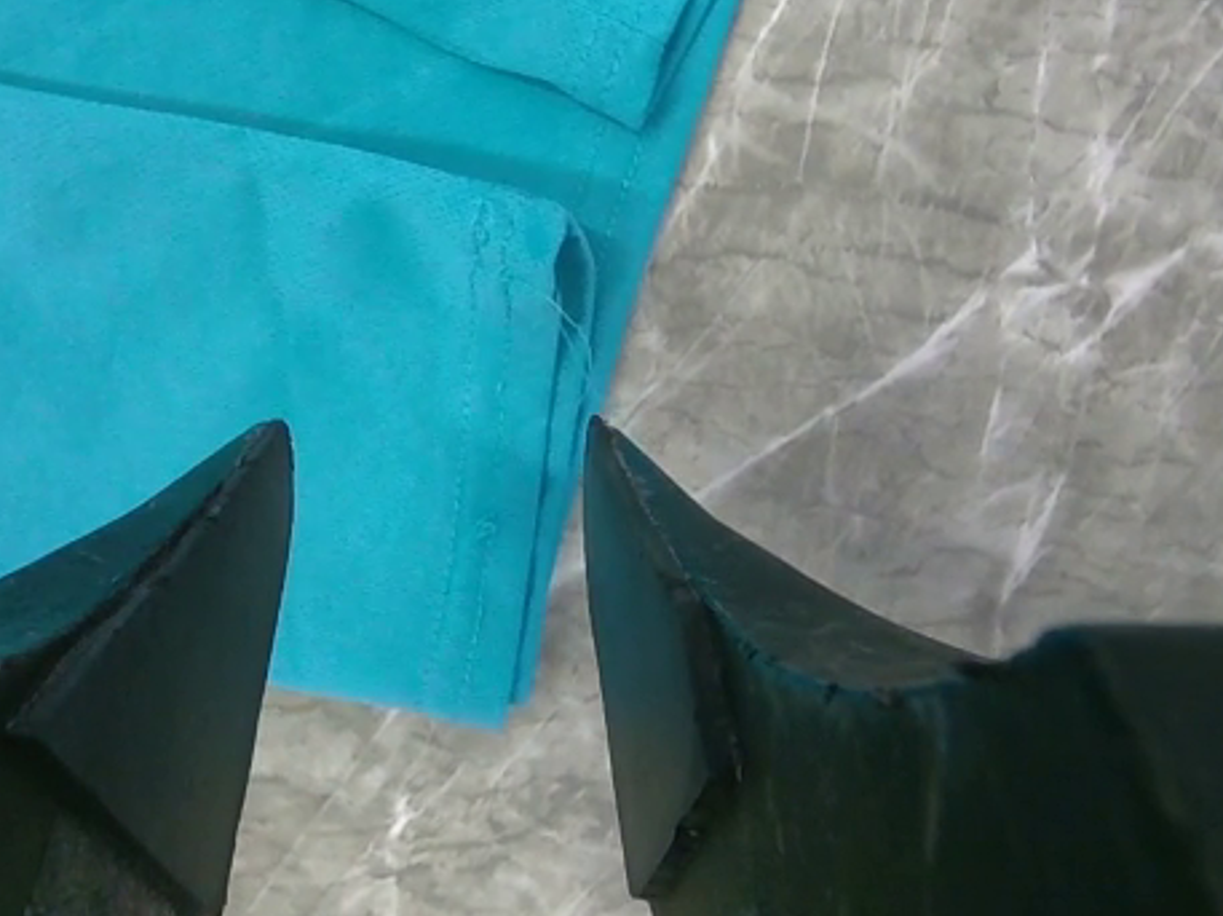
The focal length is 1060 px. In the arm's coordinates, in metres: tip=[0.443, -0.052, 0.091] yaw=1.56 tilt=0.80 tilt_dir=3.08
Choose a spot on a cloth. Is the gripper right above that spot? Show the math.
Cloth: pixel (113, 73)
Spot straight below the gripper: (429, 381)
Offset right in the image ≈ -0.065 m
Offset up in the image ≈ 0.064 m
Image right, in the arm's axes = (cos(yaw), sin(yaw)) = (cos(1.56), sin(1.56)) = (0.011, 1.000)
Image up, in the arm's axes = (-sin(yaw), cos(yaw)) = (-1.000, 0.011)
Move = offset right * image right + offset up * image up = -0.065 * (0.011, 1.000) + 0.064 * (-1.000, 0.011) = (-0.065, -0.064) m
New position = tip + move = (0.443, -0.052) + (-0.065, -0.064) = (0.378, -0.116) m
Length of the move = sqrt((-0.065)^2 + (-0.064)^2) = 0.091 m
Lined up (within 0.02 m)? 0.091 >= 0.02, so no
